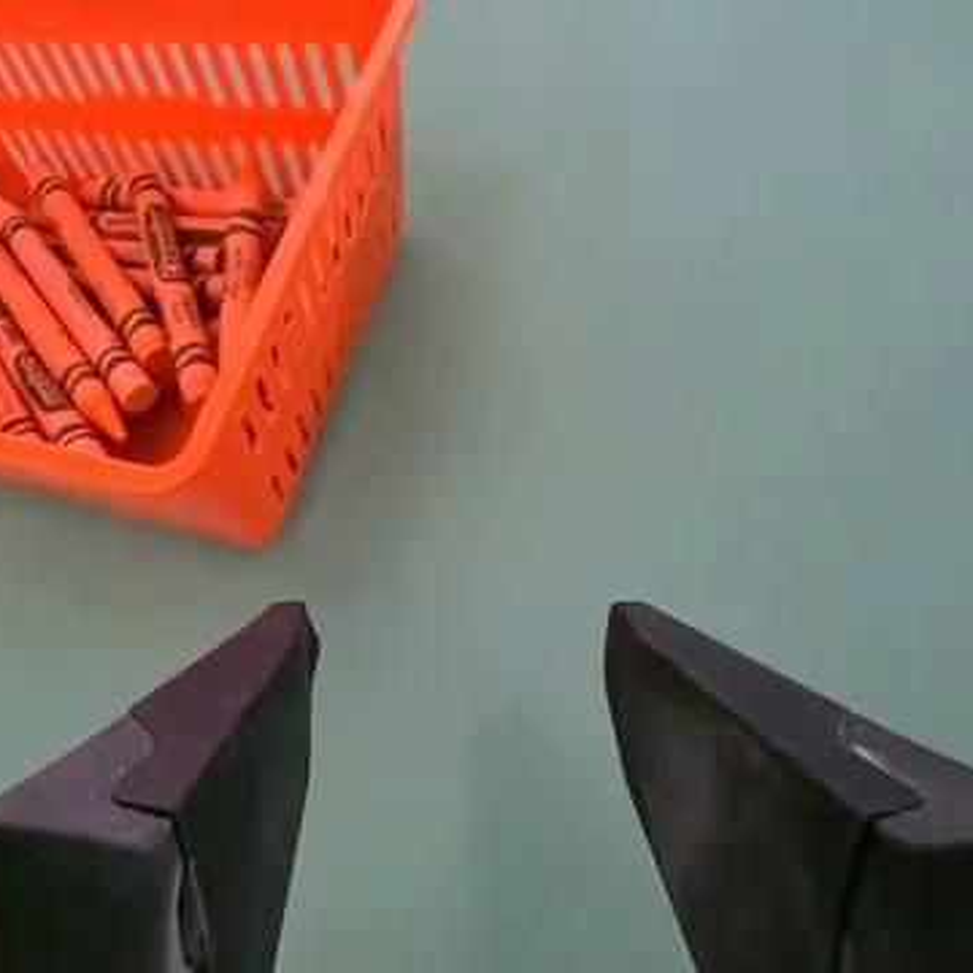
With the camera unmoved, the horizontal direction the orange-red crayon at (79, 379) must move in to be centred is right.
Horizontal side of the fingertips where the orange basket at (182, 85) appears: left
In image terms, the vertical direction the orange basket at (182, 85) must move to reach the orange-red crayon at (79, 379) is down.
